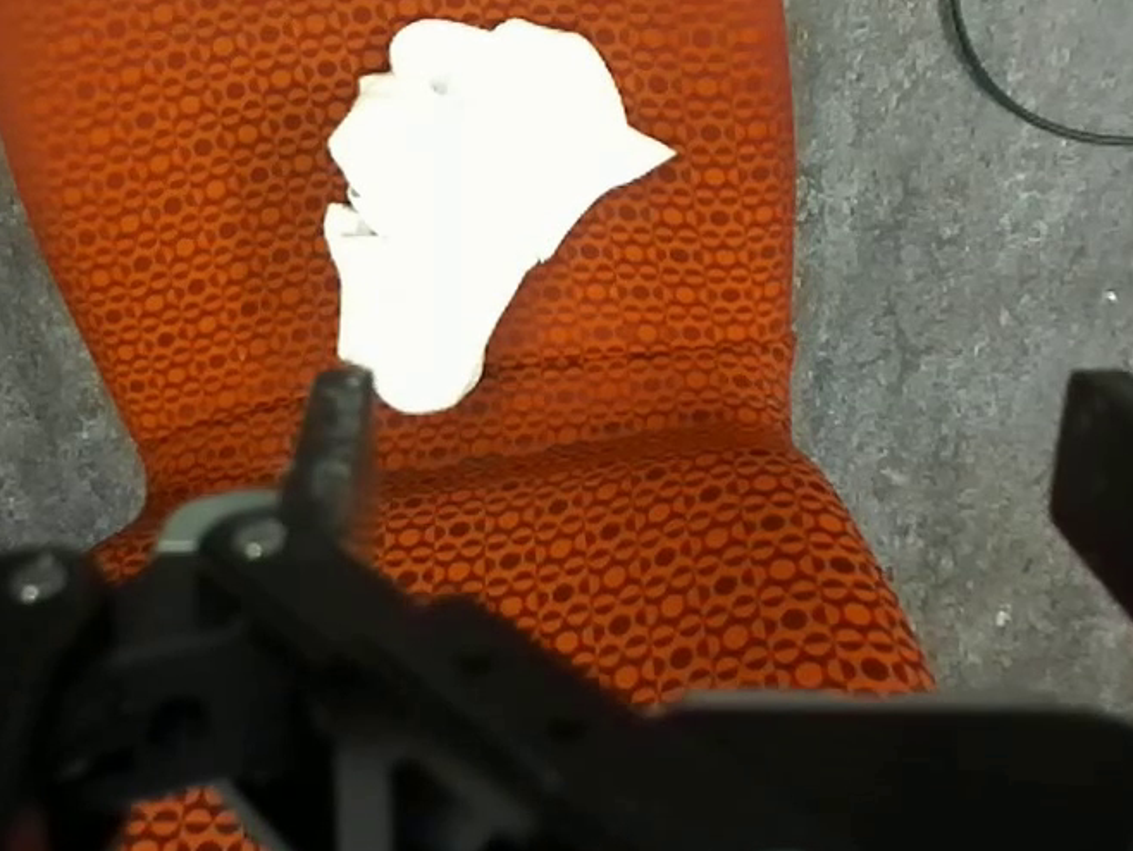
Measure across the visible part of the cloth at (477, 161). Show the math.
True span ~ 24.8 cm
Endpoints: (339, 321), (584, 38)
Span in pixels = sqrt((584 - 339)**2 + (321 - 38)**2) = 374 px
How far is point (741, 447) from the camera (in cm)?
76.1
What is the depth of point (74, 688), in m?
0.099
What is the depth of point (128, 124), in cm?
81.4
